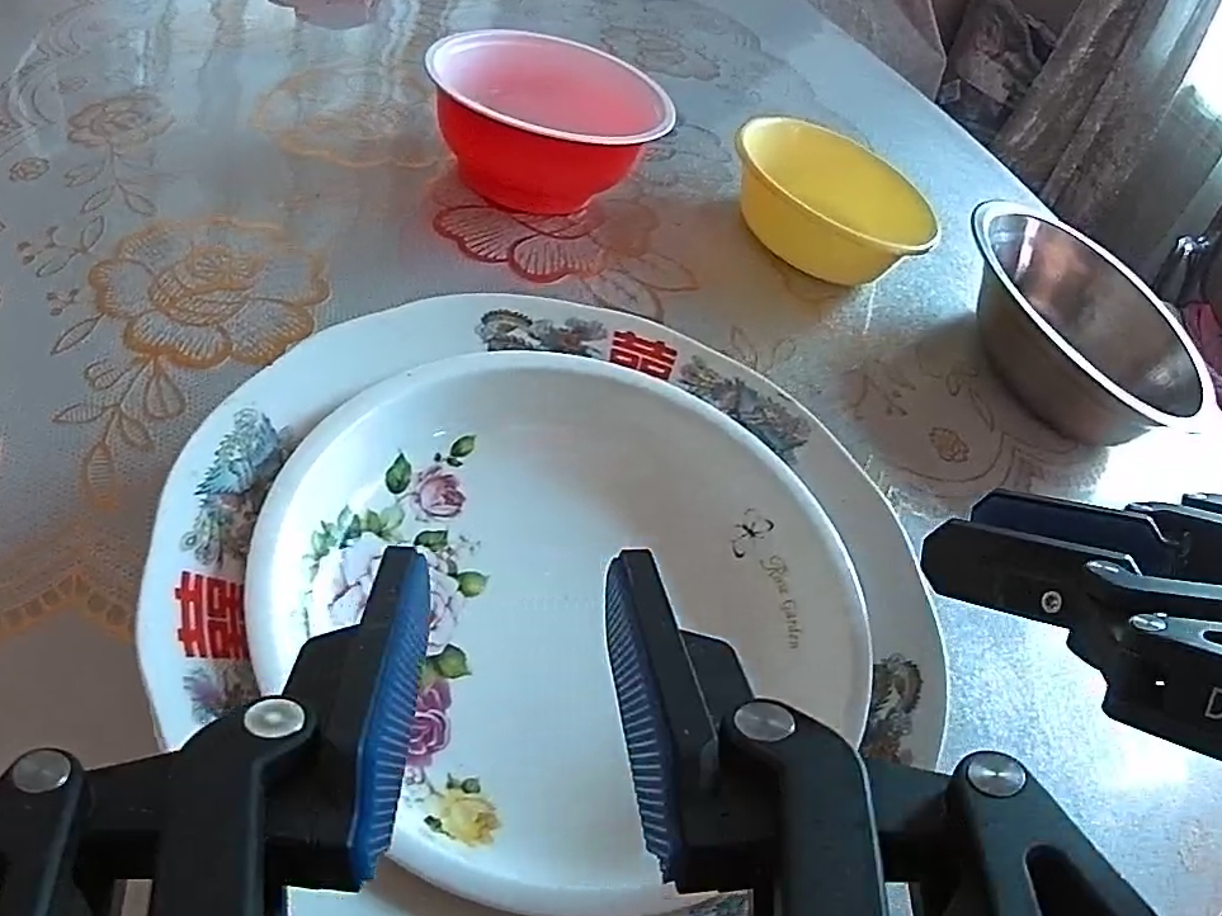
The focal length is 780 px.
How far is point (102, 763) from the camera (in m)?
0.152
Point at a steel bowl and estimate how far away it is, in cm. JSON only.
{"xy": [1093, 334], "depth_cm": 37.1}
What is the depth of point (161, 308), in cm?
26.0
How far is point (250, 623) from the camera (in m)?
0.151
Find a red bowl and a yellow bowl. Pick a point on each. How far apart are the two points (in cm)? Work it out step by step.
Red bowl: at (522, 145), depth ≈ 30.4 cm
Yellow bowl: at (811, 163), depth ≈ 40.3 cm
Gap in the image plane ≈ 16.5 cm
Depth gap = 40.3 - 30.4 = 9.9 cm
Straight-line distance = √(gap in the image plane² + depth gap²) = √(16.5² + 9.9²) = 19.2 cm
